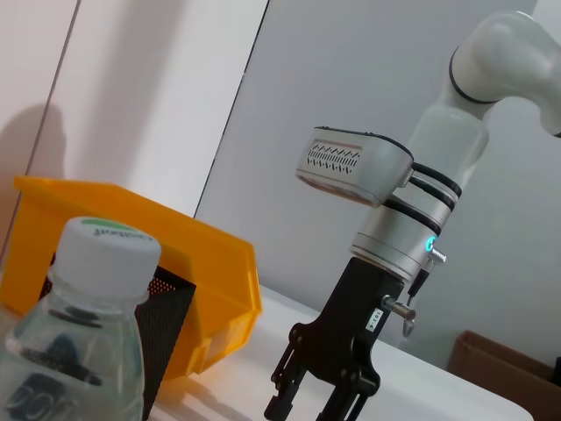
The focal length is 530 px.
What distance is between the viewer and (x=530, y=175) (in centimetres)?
256.9

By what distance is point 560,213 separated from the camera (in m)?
2.55

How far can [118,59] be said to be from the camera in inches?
24.12

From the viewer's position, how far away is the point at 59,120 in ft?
1.84

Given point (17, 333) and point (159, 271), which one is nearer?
point (17, 333)

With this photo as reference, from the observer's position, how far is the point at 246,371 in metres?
0.54

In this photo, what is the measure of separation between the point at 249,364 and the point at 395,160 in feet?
0.96

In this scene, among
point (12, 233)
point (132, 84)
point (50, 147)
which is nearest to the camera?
point (12, 233)

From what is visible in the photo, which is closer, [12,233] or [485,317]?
[12,233]

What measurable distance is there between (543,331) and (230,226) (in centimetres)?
222.9

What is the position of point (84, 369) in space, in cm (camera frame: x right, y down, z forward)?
(-5.8, 4.8, 16.5)

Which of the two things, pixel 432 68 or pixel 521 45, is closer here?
pixel 521 45

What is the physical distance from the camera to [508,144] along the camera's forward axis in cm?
258.7

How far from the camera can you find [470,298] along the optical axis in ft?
8.76

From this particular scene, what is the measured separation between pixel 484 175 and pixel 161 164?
2194mm

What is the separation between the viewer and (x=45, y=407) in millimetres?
157

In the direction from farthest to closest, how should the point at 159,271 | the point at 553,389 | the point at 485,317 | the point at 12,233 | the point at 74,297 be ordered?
the point at 485,317 → the point at 553,389 → the point at 12,233 → the point at 159,271 → the point at 74,297

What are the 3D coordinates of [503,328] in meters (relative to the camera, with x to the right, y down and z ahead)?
(1.119, 0.564, 2.639)

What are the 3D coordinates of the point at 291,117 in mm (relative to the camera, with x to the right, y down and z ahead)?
(28, -160, 894)

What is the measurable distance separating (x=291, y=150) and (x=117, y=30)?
14.72 inches

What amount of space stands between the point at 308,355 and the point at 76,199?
0.28 metres

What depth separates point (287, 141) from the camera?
0.90 meters

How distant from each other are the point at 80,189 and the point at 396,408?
40.6cm
